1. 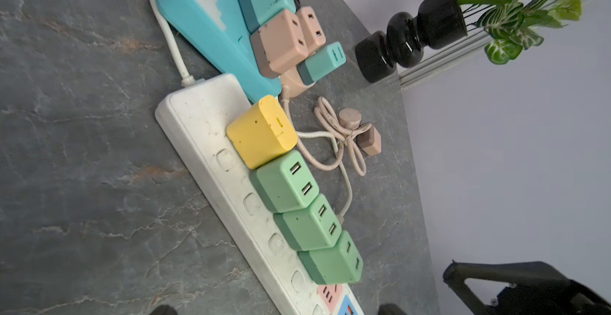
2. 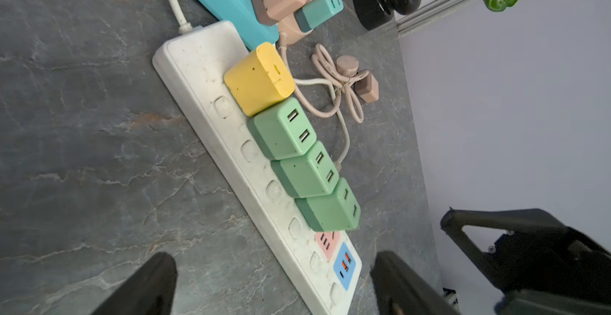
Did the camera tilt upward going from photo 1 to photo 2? no
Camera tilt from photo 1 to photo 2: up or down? down
